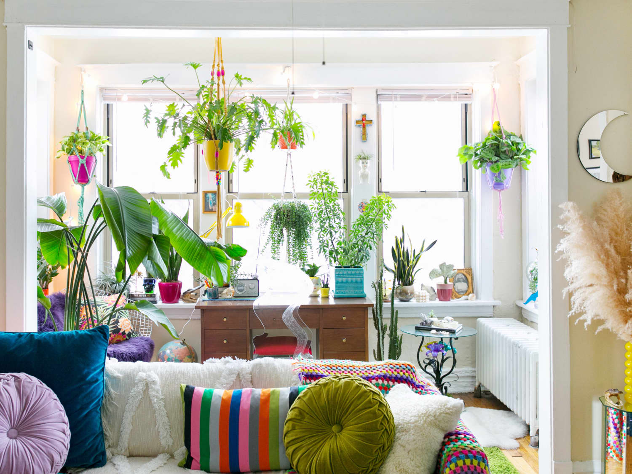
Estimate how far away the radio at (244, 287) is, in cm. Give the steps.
Endpoints: (234, 287), (259, 287)
True span ~ 19.2 cm
Apparent span = 259 - 234 = 25 px
Focal length ~ 500 px
Distance = focal length * true span / apparent span = 500 * 19.2 / 25 = 384.0 cm
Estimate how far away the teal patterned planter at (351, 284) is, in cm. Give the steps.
Endpoints: (333, 294), (366, 294)
True span ~ 24.7 cm
Apparent span = 366 - 333 = 33 px
Distance = focal length * true span / apparent span = 500 * 24.7 / 33 = 374.2 cm
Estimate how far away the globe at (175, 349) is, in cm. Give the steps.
Endpoints: (157, 354), (196, 355)
True span ~ 30.0 cm
Apparent span = sqrt((196 - 157)**2 + (355 - 354)**2) = 39 px
Distance = focal length * true span / apparent span = 500 * 30.0 / 39 = 384.6 cm
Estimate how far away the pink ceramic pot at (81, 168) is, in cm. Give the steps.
Endpoints: (82, 155), (82, 185)
True span ~ 22.8 cm
Apparent span = 185 - 155 = 30 px
Distance = focal length * true span / apparent span = 500 * 22.8 / 30 = 380.0 cm
